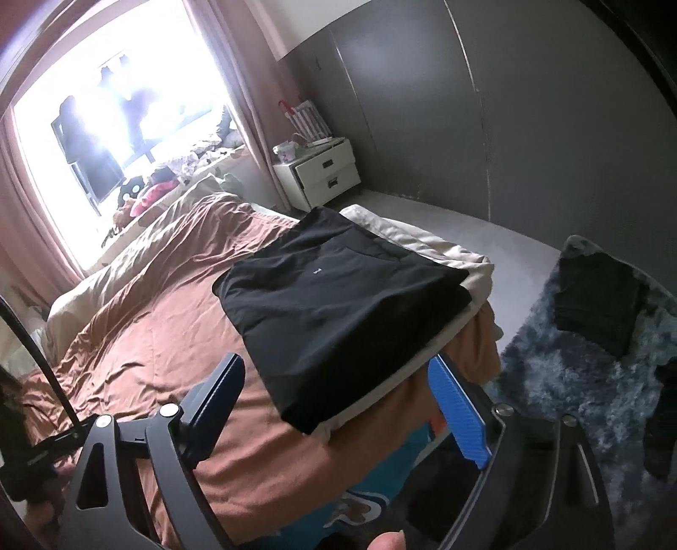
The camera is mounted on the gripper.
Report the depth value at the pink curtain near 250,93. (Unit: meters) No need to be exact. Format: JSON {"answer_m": 1.4}
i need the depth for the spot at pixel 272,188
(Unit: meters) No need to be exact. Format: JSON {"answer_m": 1.8}
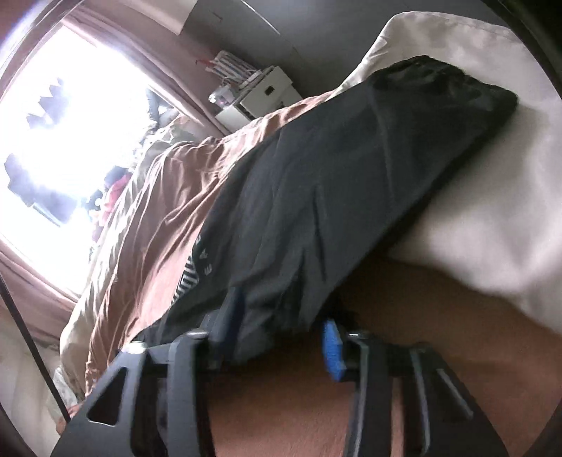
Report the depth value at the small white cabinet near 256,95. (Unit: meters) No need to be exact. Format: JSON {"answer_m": 1.1}
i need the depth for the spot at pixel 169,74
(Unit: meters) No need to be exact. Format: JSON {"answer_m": 1.0}
